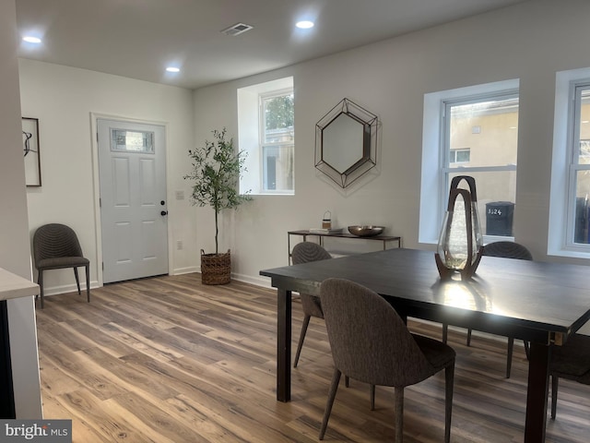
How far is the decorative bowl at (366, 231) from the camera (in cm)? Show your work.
Edge pixels: (347, 230), (384, 230)
Real size ≈ 33.3 cm
Size in pixels = 384 - 347 = 37 px
Focal length ≈ 440 px
Distance from the camera = focal length × real size / size in pixels = 440 × 33.3 / 37 = 396.0 cm
